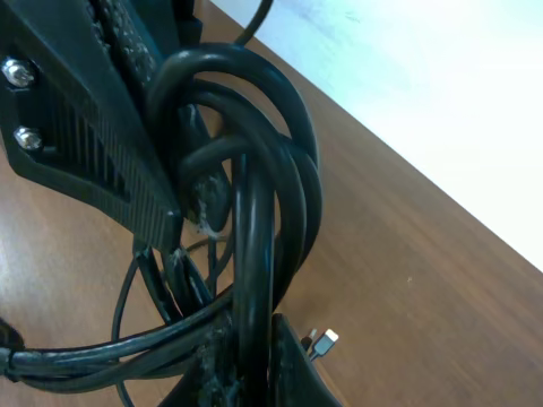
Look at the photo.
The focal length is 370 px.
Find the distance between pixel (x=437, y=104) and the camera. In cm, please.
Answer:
60.8 centimetres
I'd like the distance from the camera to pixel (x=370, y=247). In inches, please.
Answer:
22.4 inches
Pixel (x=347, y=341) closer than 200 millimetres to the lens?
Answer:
no
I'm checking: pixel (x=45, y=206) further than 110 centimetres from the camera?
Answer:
no
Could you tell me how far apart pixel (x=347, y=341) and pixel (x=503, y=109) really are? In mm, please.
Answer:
394 millimetres
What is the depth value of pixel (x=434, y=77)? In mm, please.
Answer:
592 millimetres
